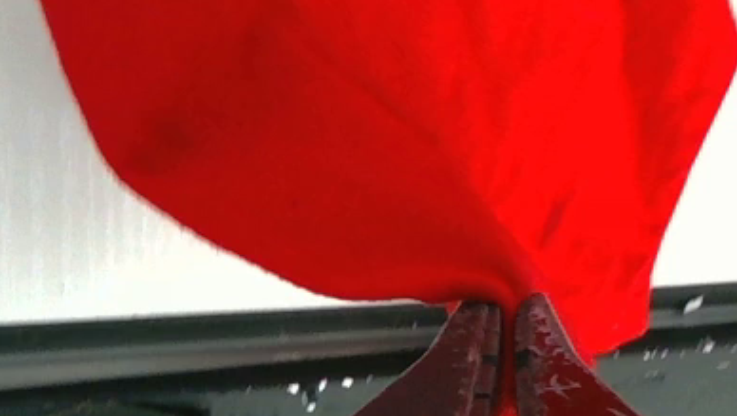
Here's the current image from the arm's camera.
From the surface at (141, 16) to the surface at (718, 25) it is 5.3 in.
distance from the surface at (219, 196) to the surface at (293, 371) is roughly 2.4 in
Looking through the camera, the surface at (141, 16) is about 6.7 in away.
The depth of the surface at (293, 371) is 8.8 in.
In this image, the depth of the surface at (219, 196) is roughly 7.3 in.
The camera is separated from the surface at (321, 316) by 8.7 in.
From the look of it, the surface at (718, 25) is 7.6 in from the camera.
